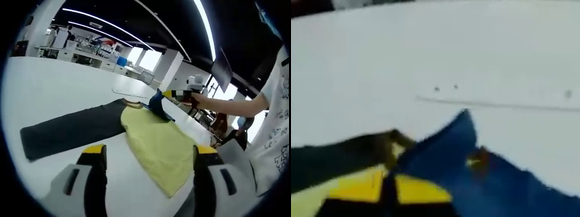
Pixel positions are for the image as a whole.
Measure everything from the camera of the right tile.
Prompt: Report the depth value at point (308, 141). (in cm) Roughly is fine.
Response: About 34 centimeters

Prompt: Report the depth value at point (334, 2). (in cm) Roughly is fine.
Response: About 227 centimeters

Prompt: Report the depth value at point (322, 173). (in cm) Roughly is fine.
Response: About 28 centimeters

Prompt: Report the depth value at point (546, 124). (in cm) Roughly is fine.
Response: About 32 centimeters

